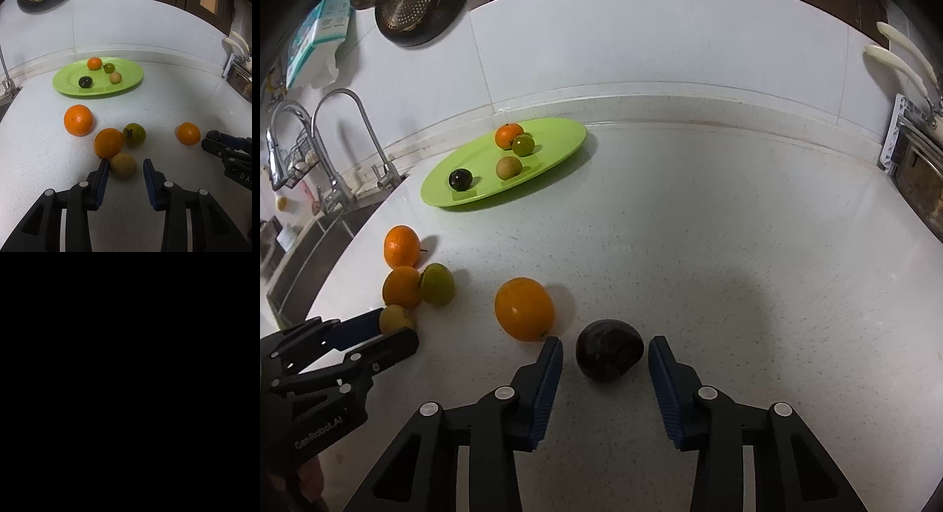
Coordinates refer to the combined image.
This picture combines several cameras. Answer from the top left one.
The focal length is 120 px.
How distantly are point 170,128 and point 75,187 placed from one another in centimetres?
15.4

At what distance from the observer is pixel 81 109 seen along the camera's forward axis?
140 millimetres

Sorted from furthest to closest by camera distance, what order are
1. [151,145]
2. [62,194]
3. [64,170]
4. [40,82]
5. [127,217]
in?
1. [40,82]
2. [151,145]
3. [64,170]
4. [127,217]
5. [62,194]

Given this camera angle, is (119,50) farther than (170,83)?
Yes

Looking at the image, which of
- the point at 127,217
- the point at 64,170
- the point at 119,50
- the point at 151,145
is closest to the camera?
the point at 127,217

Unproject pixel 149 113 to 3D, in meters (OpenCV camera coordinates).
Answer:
(0.040, -0.020, 0.194)

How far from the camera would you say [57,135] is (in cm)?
15.3

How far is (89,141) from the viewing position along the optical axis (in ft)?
0.495

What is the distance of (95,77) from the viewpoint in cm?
26.2

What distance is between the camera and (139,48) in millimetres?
347

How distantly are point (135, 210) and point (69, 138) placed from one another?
124 mm

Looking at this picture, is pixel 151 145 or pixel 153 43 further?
pixel 153 43

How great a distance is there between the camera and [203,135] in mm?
172

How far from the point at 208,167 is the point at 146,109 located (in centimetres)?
13.9

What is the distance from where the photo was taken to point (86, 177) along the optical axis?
119 mm

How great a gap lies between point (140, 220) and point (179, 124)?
0.507 ft

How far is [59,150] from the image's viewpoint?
138 millimetres

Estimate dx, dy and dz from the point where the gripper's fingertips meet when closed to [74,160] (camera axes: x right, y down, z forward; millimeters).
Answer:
(-62, 1, 2)

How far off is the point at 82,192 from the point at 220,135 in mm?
195

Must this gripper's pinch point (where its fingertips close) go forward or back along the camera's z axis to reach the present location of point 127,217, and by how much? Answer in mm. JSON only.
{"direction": "back", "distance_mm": 35}

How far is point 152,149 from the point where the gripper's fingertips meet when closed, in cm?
4.2

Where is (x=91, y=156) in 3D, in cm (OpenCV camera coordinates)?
(-4.2, 3.7, 13.7)

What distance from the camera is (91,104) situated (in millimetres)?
201

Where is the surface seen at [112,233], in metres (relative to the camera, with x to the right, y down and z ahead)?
(-0.013, 0.105, 0.080)

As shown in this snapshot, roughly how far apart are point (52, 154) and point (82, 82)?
0.145 m

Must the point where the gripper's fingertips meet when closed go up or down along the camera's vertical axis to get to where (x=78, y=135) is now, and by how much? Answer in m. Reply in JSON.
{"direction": "up", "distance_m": 0.030}
